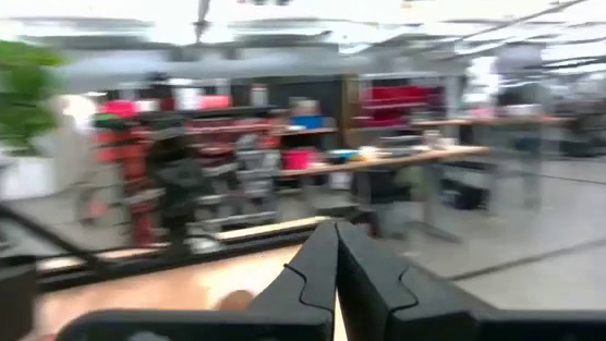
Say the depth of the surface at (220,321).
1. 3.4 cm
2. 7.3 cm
1
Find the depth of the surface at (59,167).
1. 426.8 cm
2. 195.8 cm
1
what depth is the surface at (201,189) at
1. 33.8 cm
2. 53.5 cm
2
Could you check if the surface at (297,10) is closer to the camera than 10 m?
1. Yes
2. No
1
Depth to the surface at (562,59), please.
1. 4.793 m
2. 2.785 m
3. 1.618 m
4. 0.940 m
1
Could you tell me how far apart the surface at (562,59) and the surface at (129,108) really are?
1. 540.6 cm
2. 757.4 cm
1
